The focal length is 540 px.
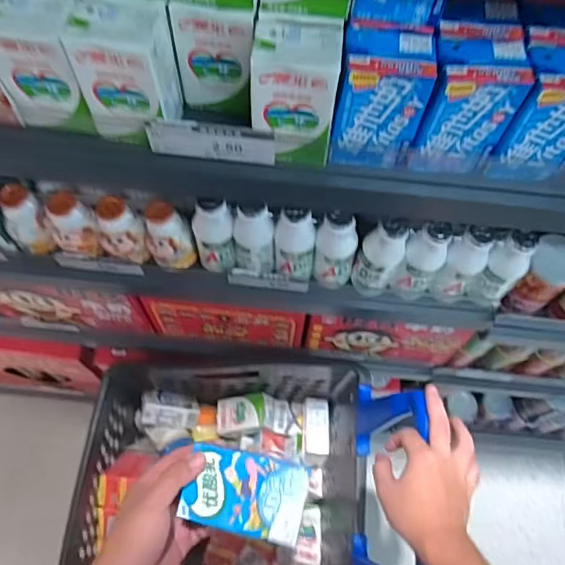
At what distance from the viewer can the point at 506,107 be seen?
394mm

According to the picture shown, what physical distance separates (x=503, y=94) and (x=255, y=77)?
0.583 feet

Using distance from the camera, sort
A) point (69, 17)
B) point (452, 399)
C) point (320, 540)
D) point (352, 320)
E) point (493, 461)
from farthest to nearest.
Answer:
point (493, 461) > point (452, 399) > point (320, 540) > point (352, 320) > point (69, 17)

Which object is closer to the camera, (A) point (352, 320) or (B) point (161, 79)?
(B) point (161, 79)

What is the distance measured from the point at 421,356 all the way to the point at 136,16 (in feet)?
2.343

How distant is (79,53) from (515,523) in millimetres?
1356

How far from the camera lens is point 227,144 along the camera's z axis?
44.7 cm

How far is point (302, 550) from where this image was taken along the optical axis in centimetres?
91.4

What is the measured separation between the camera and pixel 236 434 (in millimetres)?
1049

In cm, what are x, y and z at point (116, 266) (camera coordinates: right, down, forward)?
(-21.2, -2.1, 69.9)

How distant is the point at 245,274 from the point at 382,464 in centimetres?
27.4

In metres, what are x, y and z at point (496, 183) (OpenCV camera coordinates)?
(0.189, -0.087, 0.473)

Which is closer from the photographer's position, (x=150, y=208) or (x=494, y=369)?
(x=150, y=208)

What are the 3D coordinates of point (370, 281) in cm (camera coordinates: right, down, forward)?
(11.0, -0.1, 67.6)

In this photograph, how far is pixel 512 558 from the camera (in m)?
1.256

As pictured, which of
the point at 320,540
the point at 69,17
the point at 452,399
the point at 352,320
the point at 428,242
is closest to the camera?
the point at 69,17

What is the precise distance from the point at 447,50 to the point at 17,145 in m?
0.540

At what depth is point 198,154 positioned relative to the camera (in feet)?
1.513

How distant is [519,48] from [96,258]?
527 millimetres

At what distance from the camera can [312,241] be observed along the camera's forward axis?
25.04 inches

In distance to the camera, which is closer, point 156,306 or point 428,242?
point 428,242

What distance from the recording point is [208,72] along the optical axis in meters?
0.445

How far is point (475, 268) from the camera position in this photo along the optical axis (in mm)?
626
